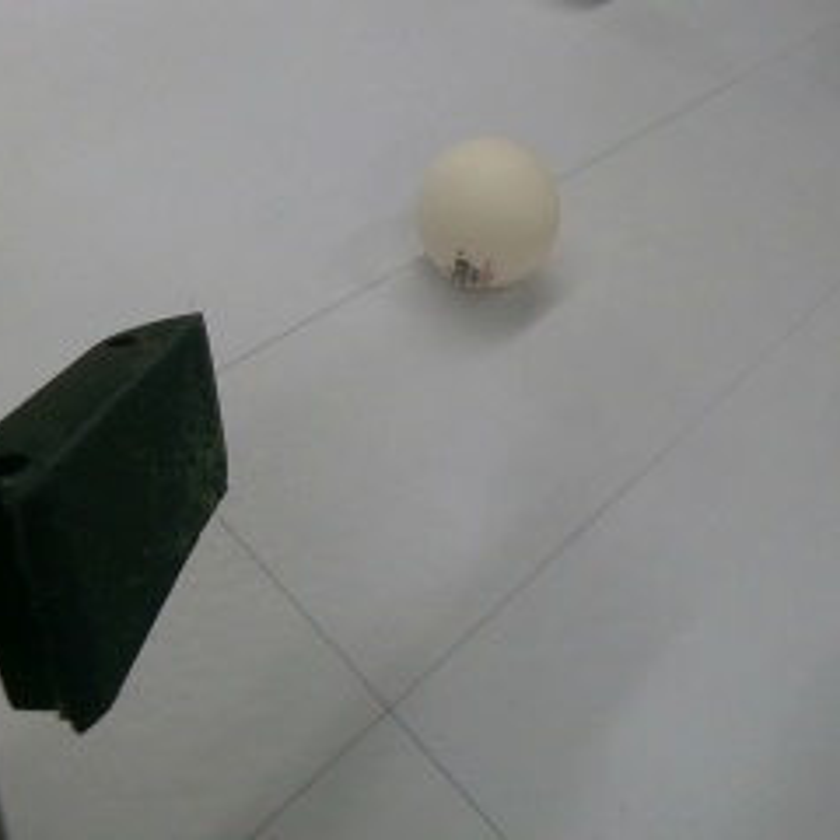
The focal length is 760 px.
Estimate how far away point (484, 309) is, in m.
0.212
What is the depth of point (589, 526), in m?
0.174
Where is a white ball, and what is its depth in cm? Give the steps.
Position in the image: (491, 201)
Endpoints: (488, 138), (488, 285)
Size in pixels = 285 - 138 = 147 px
Actual size: about 3.8 cm
Distance = focal length * actual size / size in pixels = 760 * 3.8 / 147 = 19.6 cm
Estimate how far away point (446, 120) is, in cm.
26.7
